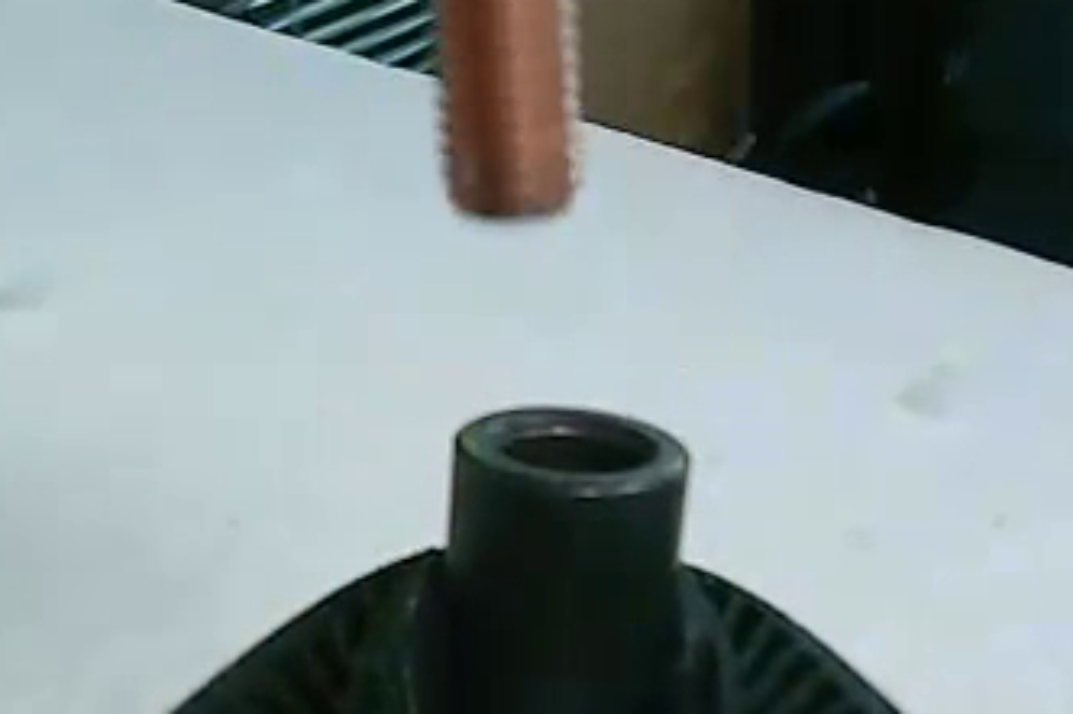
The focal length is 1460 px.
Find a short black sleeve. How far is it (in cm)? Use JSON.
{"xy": [557, 654], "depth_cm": 12.2}
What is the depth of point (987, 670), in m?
0.28
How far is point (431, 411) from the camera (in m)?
0.34
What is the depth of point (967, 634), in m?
0.28
